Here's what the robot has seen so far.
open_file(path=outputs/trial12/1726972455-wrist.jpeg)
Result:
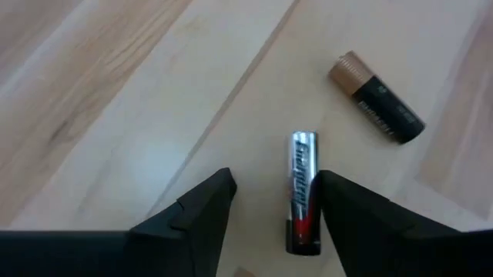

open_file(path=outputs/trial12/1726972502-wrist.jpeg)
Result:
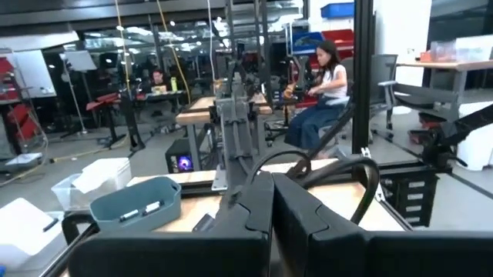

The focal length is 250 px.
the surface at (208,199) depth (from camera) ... 74.3 cm
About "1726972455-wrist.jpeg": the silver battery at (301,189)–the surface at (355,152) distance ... 3.2 cm
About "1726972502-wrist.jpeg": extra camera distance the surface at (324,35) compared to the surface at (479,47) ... 156.8 cm
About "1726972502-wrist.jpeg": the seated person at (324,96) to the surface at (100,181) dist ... 238.8 cm
